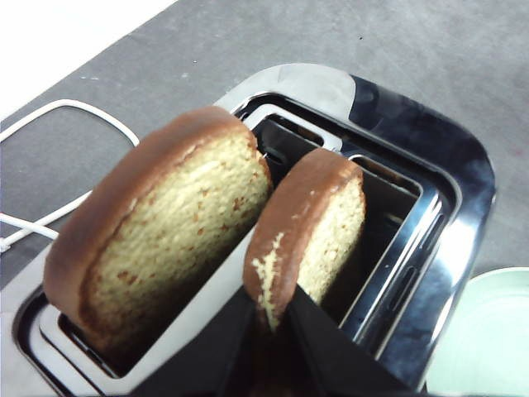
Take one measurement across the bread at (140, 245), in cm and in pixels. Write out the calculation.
Physical size ≈ 9.8 cm
Opposite edges: (73, 323), (244, 125)
Apparent size = √((244 − 73)² + (323 − 125)²) = 262 px
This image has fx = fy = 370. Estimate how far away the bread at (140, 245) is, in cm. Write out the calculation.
Distance = focal length × physical size / apparent size = 370 × 9.8 / 262 = 13.8 cm
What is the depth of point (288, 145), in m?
0.212
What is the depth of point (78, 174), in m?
0.415
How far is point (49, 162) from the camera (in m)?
0.425
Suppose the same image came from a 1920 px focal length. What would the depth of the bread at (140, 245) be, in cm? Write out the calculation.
Distance = focal length × physical size / apparent size = 1920 × 9.8 / 262 = 71.8 cm
